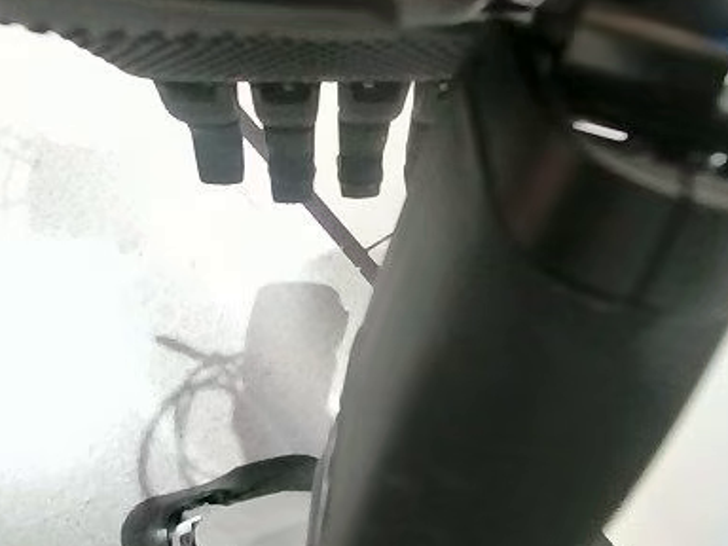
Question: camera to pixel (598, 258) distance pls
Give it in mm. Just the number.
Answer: 48

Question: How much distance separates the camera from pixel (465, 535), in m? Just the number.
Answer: 0.067

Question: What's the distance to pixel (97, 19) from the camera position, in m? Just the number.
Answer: 0.063

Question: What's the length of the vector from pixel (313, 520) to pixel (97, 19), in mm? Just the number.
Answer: 75

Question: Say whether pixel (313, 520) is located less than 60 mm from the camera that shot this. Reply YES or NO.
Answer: NO.

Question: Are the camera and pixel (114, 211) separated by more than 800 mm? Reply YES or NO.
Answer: NO.

